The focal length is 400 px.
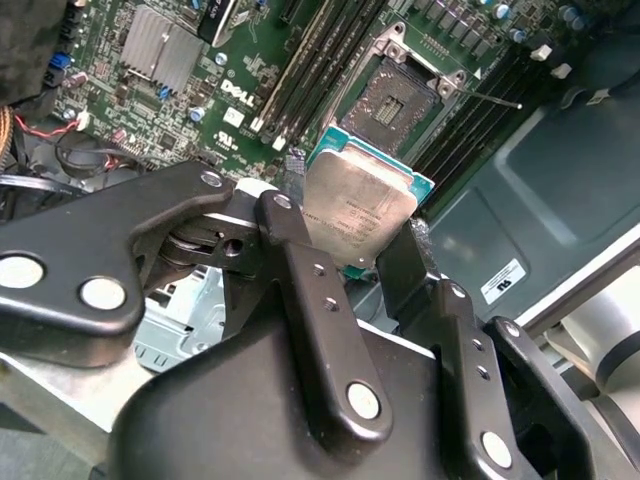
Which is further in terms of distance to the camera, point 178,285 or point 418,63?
point 178,285

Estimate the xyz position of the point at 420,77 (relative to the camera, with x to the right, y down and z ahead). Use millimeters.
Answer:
(73, -115, 282)

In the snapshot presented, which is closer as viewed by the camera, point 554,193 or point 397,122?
point 554,193

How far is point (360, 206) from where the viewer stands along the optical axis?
14.3 centimetres

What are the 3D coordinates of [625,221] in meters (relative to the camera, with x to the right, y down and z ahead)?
(0.147, -0.008, 0.188)

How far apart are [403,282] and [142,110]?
0.846 ft

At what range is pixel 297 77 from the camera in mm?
281

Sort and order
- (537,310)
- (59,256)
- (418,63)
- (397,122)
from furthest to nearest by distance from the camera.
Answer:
(397,122) > (418,63) > (537,310) > (59,256)

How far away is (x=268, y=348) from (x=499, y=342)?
0.069 metres

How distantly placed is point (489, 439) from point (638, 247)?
16.6cm

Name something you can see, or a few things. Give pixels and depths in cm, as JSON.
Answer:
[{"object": "cpu", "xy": [362, 200], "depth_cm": 14.2}]

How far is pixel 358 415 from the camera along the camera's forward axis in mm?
58

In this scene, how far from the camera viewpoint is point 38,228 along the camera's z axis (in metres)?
0.064

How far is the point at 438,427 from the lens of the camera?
7.4cm

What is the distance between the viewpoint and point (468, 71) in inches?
11.00

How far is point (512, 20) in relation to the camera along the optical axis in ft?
0.856

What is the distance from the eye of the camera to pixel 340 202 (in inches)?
5.60

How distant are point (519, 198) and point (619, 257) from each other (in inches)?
3.59
